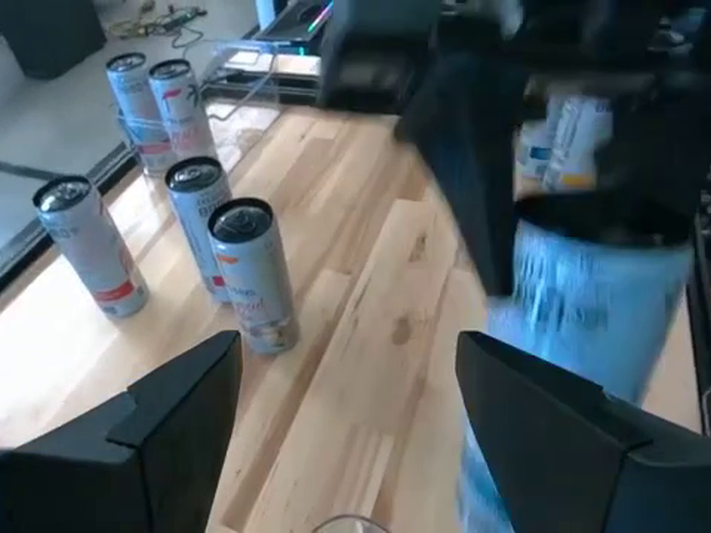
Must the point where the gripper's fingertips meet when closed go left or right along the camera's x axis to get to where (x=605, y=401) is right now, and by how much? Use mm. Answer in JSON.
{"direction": "right", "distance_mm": 37}

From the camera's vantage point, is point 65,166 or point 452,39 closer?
point 452,39

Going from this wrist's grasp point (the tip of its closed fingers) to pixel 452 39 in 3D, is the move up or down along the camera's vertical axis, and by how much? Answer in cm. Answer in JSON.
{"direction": "up", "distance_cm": 9.2}

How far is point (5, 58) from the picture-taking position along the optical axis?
10.534 feet

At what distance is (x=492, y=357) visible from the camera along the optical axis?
0.093 m

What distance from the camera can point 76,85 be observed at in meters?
3.112

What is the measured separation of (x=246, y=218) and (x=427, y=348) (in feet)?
0.708

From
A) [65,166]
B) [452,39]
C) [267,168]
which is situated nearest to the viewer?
[452,39]

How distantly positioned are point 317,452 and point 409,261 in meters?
0.240

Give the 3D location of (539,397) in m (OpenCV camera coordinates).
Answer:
(0.029, 0.021, 0.078)

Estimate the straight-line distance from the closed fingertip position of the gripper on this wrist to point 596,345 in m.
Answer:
0.095

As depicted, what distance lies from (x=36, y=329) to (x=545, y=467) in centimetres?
58.3

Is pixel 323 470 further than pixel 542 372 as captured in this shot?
Yes

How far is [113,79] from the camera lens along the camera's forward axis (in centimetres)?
60.5

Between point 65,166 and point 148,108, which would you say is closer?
point 148,108

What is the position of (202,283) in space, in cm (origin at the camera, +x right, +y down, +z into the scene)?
(-17.9, 2.0, 54.5)

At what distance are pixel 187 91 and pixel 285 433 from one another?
0.436m

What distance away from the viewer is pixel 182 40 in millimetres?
3391

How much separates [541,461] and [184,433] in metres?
0.056

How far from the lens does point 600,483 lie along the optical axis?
6.6cm

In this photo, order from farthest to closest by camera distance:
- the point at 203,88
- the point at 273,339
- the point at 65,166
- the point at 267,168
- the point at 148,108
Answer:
1. the point at 65,166
2. the point at 203,88
3. the point at 267,168
4. the point at 148,108
5. the point at 273,339

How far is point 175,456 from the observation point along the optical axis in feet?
0.214

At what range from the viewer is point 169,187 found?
419 millimetres

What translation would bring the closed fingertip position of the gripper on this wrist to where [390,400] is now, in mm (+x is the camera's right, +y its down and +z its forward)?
(30, 101, 325)

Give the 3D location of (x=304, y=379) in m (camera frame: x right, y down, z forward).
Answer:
(-0.049, 0.108, 0.452)

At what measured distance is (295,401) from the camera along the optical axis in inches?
17.19

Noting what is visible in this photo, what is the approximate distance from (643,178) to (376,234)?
415 mm
